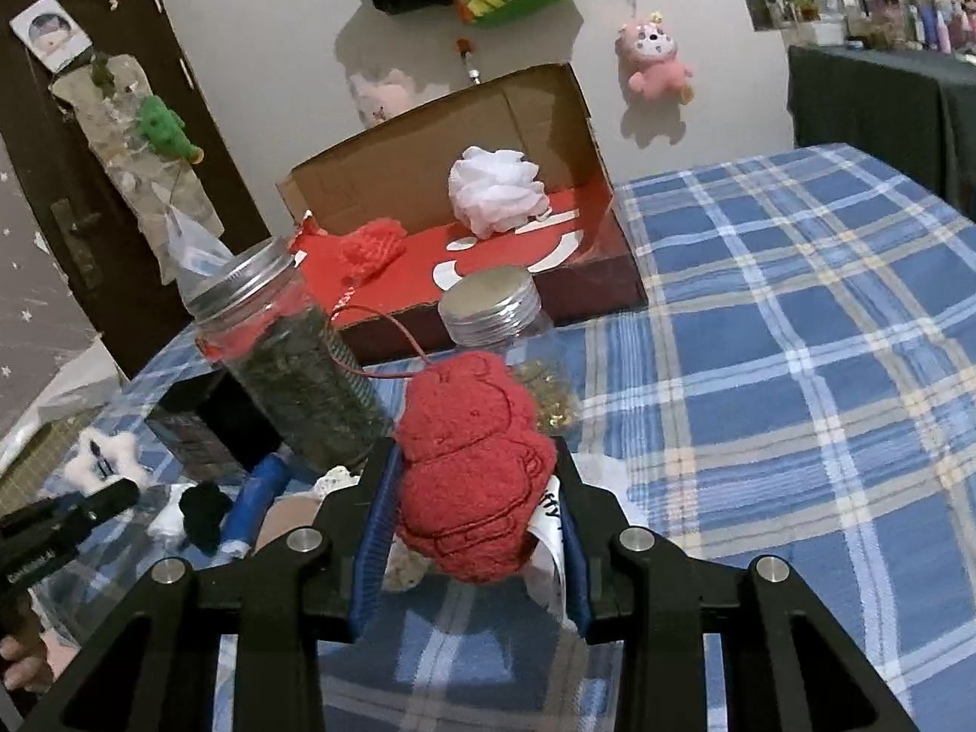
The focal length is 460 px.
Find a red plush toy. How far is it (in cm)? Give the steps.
Pixel: (480, 465)
Edge pixels: (407, 469), (553, 465)
Size in the image = √((553 - 407)² + (469 - 465)²) = 146 px
True size ≈ 3.4 cm
Depth = focal length × true size / size in the image = 460 × 3.4 / 146 = 10.7 cm
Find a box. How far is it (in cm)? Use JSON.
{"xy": [393, 170], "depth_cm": 50.7}
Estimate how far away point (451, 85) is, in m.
1.208
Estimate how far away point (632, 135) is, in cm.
117.6
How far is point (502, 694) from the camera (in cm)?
11.7
